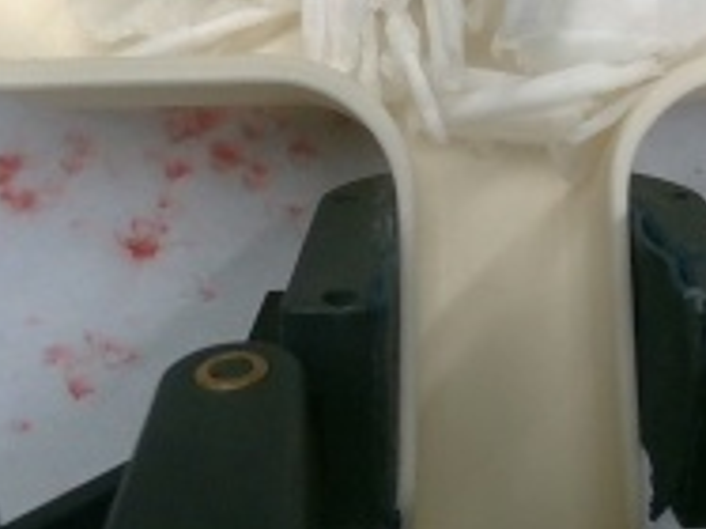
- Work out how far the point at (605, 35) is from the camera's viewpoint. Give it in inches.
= 3.6
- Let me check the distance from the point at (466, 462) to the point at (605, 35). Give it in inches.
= 2.0
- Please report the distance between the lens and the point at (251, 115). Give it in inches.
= 4.6
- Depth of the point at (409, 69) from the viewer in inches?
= 3.8
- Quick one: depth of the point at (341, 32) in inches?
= 3.8
